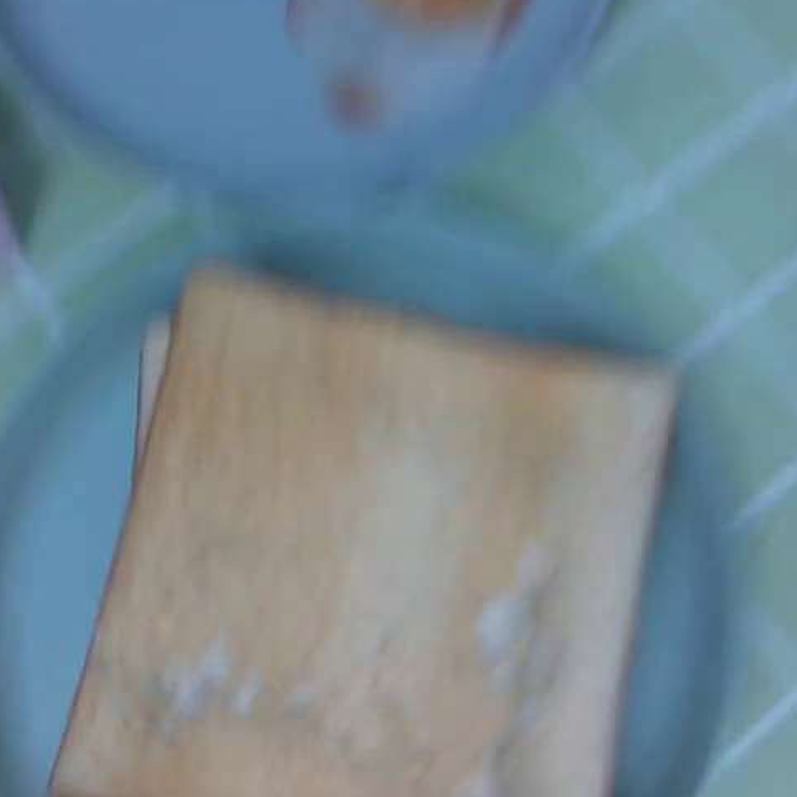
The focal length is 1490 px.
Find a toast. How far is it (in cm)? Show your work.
Pixel: (361, 655)
Edges: (120, 541), (626, 650)
Span in pixels = sqrt((626 - 120)**2 + (650 - 541)**2) = 518 px
Real span ~ 12.2 cm
Distance from the camera = focal length * real span / span in pixels = 1490 * 12.2 / 518 = 35.1 cm
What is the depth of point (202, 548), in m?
0.350
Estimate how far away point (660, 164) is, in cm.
46.9
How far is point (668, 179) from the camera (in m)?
0.466
